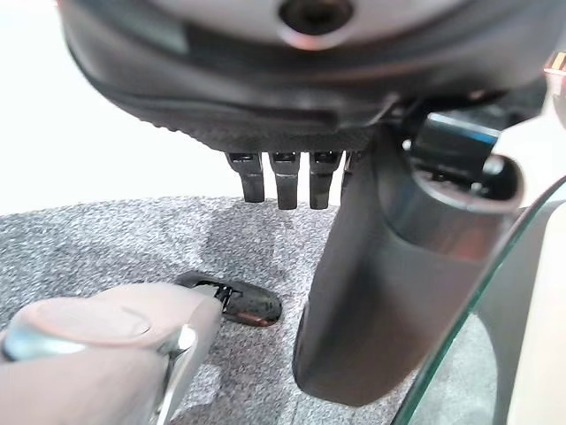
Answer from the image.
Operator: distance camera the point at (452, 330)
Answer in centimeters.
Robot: About 19 cm
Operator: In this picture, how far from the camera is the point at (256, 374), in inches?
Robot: About 18 in
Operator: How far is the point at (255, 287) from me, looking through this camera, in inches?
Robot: About 19 in
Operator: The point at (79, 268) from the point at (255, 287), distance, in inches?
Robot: About 11 in
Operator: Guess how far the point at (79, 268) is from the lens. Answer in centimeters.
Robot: About 42 cm
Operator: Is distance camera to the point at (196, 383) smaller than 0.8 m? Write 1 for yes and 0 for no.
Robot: 1
